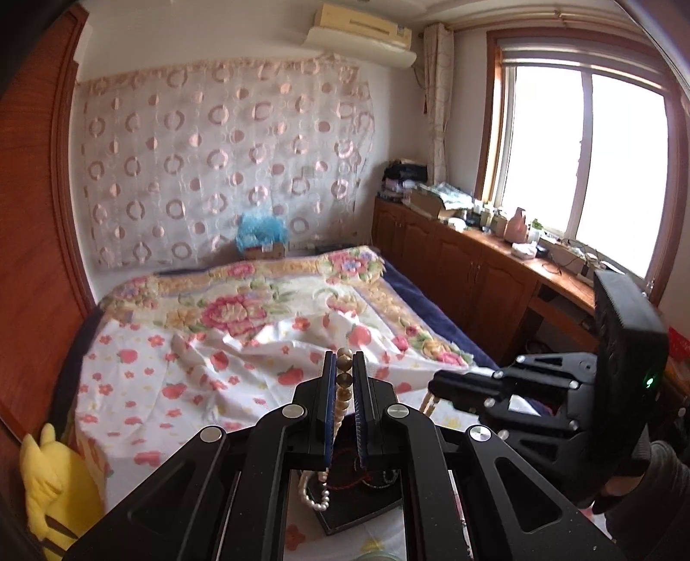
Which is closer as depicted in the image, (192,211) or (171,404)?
(171,404)

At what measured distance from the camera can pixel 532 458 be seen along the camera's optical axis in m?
0.093

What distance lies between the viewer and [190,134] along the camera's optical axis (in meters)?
1.316

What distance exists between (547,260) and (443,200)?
2.476 ft

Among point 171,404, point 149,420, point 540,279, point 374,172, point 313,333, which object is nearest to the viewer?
point 149,420

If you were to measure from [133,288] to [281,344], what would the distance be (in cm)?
83.0

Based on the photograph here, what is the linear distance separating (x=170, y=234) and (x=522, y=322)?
2313 mm

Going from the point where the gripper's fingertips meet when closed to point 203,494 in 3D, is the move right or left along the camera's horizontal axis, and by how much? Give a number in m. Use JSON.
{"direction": "left", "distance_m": 0.033}

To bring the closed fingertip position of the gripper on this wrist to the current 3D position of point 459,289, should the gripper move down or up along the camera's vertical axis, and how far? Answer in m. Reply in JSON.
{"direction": "up", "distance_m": 0.060}

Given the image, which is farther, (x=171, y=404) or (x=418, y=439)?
(x=171, y=404)

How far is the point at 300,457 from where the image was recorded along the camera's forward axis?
6.3cm

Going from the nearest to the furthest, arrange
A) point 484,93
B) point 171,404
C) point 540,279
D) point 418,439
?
point 418,439
point 171,404
point 540,279
point 484,93

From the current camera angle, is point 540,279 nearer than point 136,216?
Yes

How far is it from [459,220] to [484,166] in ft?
1.630

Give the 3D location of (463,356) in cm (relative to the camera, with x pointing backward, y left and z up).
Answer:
(-88.4, -43.6, -23.0)

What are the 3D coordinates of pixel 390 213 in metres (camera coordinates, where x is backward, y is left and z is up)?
(-2.066, -0.367, 0.645)

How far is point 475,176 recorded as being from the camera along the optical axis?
167.0 centimetres

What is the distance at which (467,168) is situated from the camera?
1715mm

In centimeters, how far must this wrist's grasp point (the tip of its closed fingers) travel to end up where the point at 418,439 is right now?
6.9

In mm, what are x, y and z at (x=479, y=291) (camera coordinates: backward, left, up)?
(-1410, -786, 14)

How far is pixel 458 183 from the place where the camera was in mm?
1826

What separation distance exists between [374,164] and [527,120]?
1.309 metres

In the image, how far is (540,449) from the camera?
0.096 metres

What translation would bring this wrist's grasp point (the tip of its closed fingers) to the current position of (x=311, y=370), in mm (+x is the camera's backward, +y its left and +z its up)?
(-612, 96, -187)

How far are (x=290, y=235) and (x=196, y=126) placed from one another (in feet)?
3.681

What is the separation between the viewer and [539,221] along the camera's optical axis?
1250 millimetres

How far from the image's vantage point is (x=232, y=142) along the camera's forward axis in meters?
1.486
